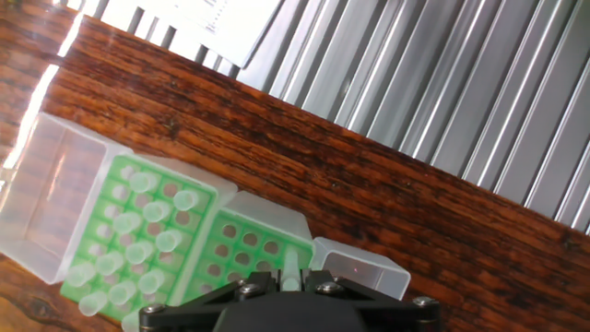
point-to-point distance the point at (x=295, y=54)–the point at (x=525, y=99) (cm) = 26
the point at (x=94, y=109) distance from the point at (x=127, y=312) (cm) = 23
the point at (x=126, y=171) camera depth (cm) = 33
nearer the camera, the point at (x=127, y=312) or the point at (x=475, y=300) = point at (x=127, y=312)
